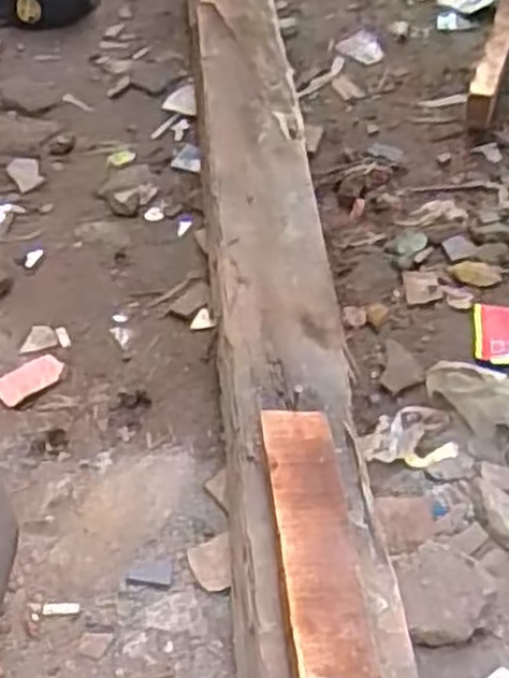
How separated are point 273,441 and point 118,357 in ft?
1.088

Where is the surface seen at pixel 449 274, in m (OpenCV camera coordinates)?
(0.227, -0.074, 1.026)

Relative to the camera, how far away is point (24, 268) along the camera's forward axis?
1084 millimetres

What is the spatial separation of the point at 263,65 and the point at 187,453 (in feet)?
1.916

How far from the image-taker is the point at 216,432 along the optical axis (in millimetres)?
884

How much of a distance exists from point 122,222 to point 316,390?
1.617 feet

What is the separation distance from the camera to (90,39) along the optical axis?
1.533 m

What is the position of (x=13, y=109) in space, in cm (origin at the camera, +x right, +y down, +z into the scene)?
(-38.0, -36.0, 137.3)

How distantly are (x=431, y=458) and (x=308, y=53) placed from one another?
0.837 meters

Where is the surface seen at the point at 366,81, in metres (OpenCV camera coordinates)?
(0.172, -0.396, 1.373)

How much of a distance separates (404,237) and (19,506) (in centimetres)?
56.3

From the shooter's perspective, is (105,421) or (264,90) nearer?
(105,421)

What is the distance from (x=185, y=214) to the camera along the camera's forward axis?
1.158m

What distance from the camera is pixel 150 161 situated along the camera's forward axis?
1.264m

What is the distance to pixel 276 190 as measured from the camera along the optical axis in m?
0.995

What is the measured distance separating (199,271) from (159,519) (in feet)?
1.202

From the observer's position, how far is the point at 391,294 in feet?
3.299

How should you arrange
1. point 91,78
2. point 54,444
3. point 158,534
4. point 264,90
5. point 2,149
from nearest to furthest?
1. point 158,534
2. point 54,444
3. point 264,90
4. point 2,149
5. point 91,78

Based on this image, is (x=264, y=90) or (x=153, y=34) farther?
(x=153, y=34)

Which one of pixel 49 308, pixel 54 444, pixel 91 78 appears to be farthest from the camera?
pixel 91 78

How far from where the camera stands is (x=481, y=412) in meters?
0.861

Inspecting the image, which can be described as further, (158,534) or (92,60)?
(92,60)

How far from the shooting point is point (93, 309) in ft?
3.357
